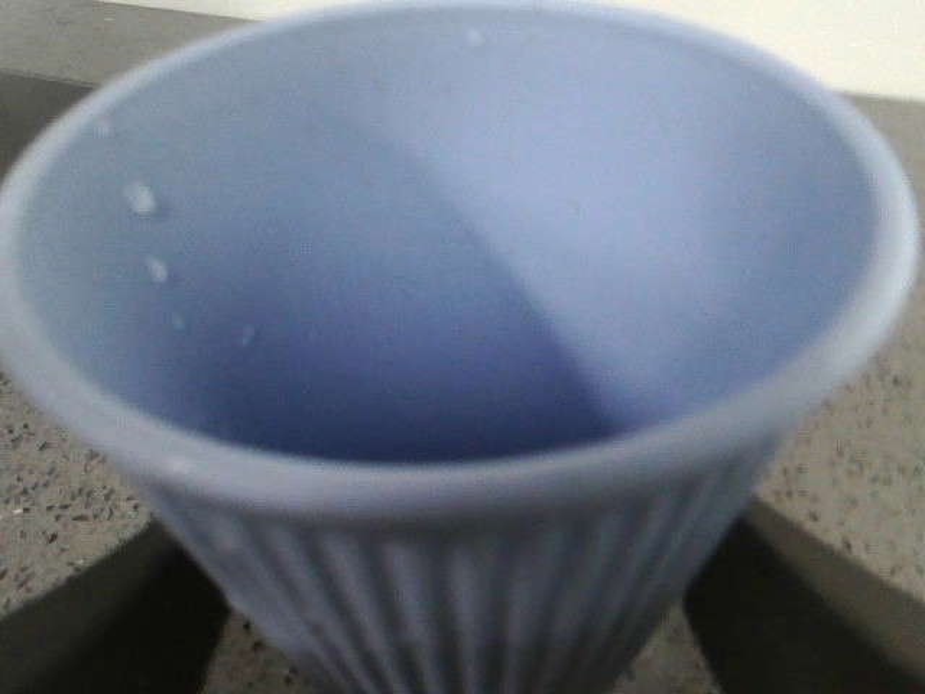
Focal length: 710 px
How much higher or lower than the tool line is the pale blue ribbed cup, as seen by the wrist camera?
3.2 centimeters up
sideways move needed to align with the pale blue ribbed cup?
0.4 centimeters left
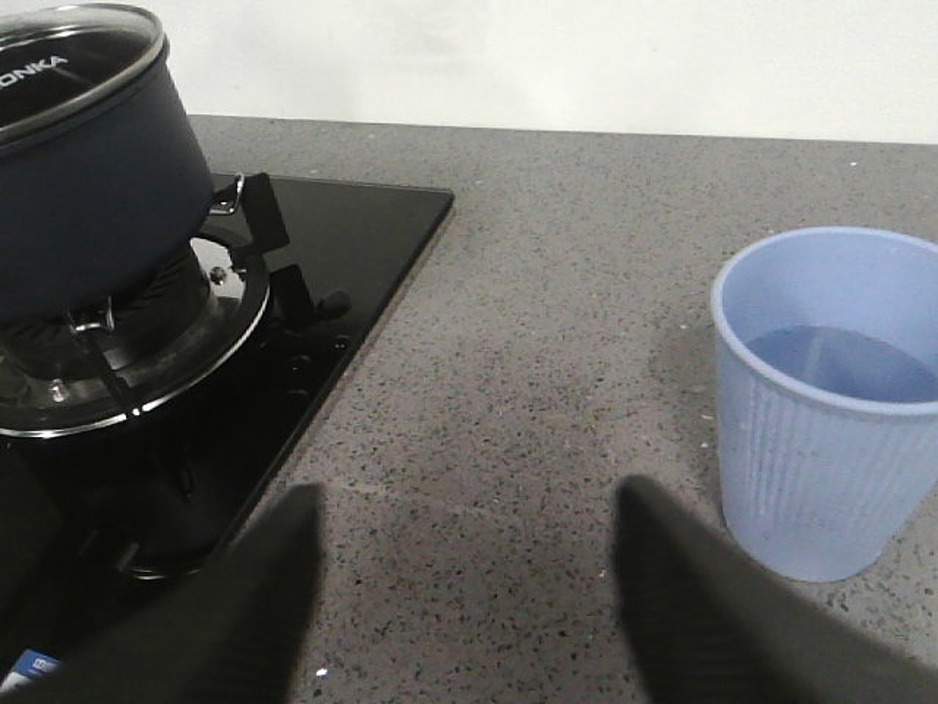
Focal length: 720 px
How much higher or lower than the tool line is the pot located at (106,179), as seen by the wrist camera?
2.5 centimeters up
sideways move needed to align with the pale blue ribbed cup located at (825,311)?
11.9 centimeters right
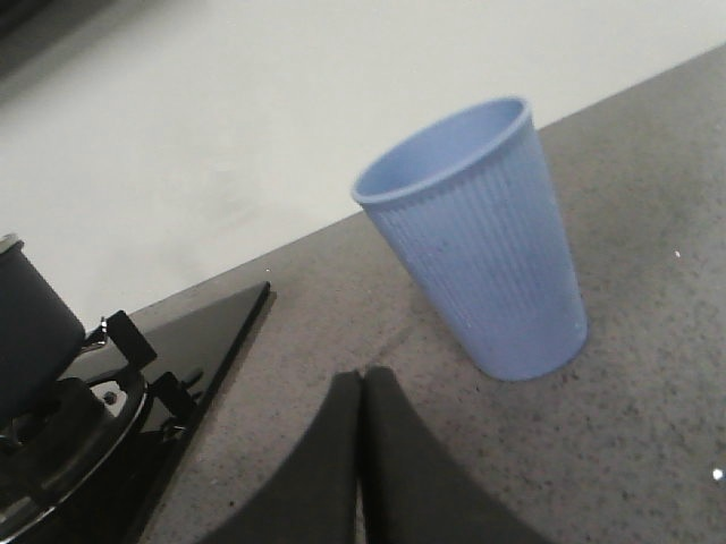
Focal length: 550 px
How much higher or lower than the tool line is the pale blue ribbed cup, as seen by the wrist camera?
2.0 centimeters up
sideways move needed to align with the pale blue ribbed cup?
3.5 centimeters right
